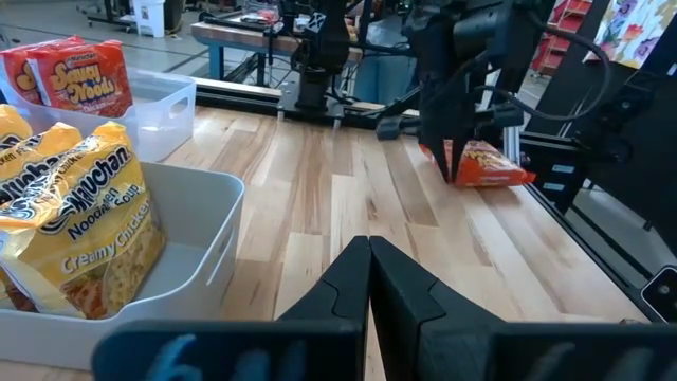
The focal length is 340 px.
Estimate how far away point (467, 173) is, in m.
0.517
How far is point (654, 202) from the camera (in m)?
2.255
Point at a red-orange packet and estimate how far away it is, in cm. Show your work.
Pixel: (80, 72)
Endpoints: (39, 88), (126, 77)
Size in pixels = √((126 − 39)² + (88 − 77)²) = 88 px
Real size ≈ 11.3 cm
Depth = focal length × real size / size in pixels = 340 × 11.3 / 88 = 43.7 cm
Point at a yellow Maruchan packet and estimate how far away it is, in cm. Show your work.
Pixel: (80, 227)
Endpoints: (20, 290), (145, 188)
Size in pixels = √((145 − 20)² + (290 − 188)²) = 161 px
Real size ≈ 10.5 cm
Depth = focal length × real size / size in pixels = 340 × 10.5 / 161 = 22.2 cm
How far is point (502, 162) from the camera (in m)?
0.538
